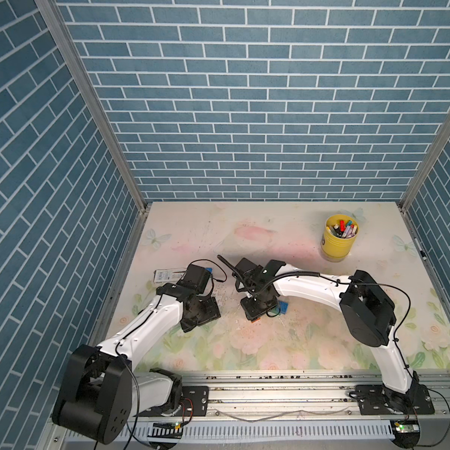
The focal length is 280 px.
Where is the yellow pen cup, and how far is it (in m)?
(340, 231), 1.000 m
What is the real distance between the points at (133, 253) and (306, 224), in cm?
70.5
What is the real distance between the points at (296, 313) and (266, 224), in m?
0.412
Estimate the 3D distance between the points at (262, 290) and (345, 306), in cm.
20.5
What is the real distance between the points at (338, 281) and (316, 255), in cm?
52.1
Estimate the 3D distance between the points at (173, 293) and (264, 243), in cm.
53.2
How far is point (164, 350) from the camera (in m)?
0.843
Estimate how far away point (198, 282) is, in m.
0.709
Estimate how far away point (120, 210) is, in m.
1.101
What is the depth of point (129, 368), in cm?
42.1
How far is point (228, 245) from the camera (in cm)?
109.6
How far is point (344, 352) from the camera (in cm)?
84.0
